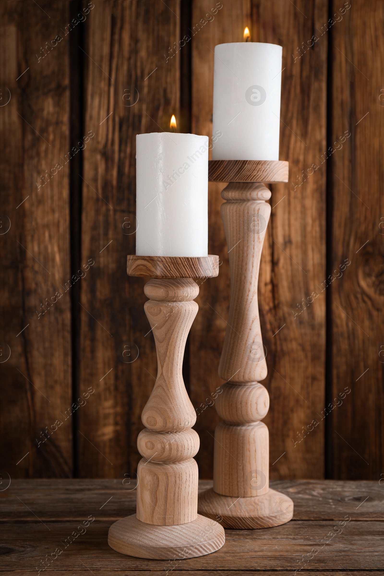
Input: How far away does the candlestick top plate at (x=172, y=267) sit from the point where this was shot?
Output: 32.5 in
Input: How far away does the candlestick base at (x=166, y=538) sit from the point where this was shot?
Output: 33.4 in
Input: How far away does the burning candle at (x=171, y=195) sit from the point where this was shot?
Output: 32.9 in
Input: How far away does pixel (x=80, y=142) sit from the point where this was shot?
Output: 41.9 in
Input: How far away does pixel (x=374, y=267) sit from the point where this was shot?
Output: 42.5 in
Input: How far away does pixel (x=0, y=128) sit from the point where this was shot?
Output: 41.6 in
